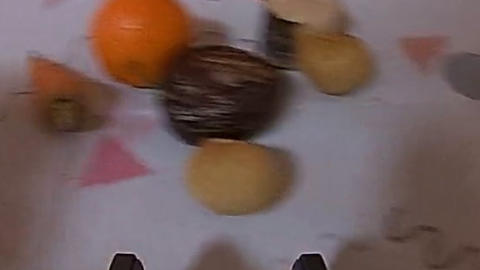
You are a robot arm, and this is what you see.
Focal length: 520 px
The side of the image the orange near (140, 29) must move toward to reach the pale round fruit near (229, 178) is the right.
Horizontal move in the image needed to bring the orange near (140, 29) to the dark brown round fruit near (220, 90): right.
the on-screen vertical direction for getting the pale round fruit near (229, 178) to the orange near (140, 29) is up
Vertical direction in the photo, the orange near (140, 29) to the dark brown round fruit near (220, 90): down.
